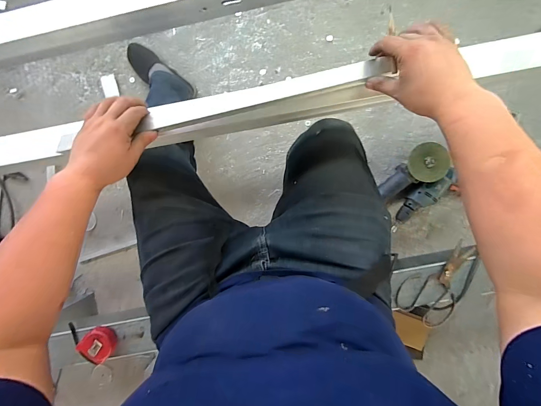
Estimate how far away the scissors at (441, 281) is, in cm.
58.0
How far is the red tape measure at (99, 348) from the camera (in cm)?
62.3
